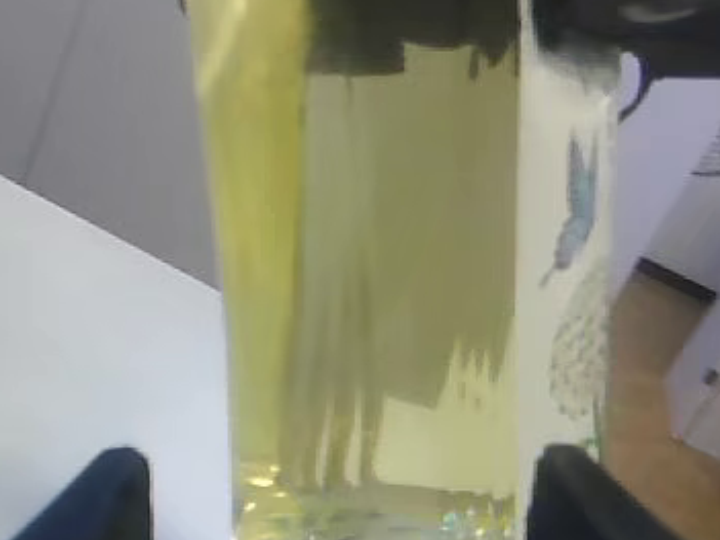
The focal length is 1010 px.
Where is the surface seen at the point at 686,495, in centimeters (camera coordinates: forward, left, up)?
(248.4, -78.3, -54.2)

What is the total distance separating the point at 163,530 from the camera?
534 millimetres

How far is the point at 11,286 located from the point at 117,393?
4.84 inches

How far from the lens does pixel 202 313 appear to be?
2.489 feet

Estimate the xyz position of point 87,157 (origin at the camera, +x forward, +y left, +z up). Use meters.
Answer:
(1.423, 0.389, 0.161)

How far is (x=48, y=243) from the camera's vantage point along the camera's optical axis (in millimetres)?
757

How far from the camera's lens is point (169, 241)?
4.760ft

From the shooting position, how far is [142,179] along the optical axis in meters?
1.423

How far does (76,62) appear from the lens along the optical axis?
136.7 centimetres

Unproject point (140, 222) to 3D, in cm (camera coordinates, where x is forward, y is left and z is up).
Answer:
(144.7, 31.8, 6.8)

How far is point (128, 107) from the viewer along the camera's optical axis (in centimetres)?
138.2

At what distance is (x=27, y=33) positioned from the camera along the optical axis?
53.65 inches

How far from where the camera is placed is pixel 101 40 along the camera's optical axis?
1347 mm

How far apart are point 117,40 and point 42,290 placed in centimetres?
73.4
